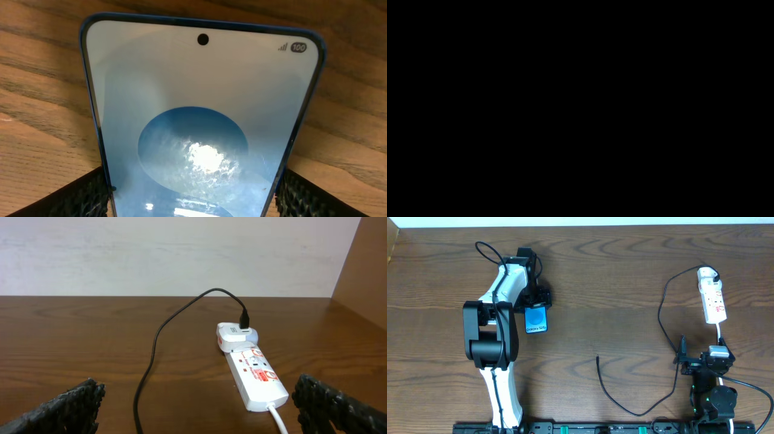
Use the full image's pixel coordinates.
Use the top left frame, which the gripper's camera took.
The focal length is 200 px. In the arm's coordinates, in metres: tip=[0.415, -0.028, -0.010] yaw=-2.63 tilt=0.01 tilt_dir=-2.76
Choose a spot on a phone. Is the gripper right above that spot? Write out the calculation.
Phone: at (199, 102)
Where the gripper would land: (192, 178)
Gap right in the picture ≈ 0.002 m
Gap up in the picture ≈ 0.044 m
Picture right, in the arm's axes = (cos(yaw), sin(yaw)) = (cos(-2.63), sin(-2.63)) = (-0.872, -0.490)
Picture up, in the arm's axes = (-sin(yaw), cos(yaw)) = (0.490, -0.872)
Move = gap right × picture right + gap up × picture up = 0.002 × (-0.872, -0.490) + 0.044 × (0.490, -0.872) = (0.020, -0.039) m
Target = tip + move = (0.415, -0.028) + (0.020, -0.039) = (0.435, -0.067) m
Length of the move = √(0.020² + (-0.039)²) = 0.044 m
Lined up (within 0.02 m)? 0.044 ≥ 0.02, so no
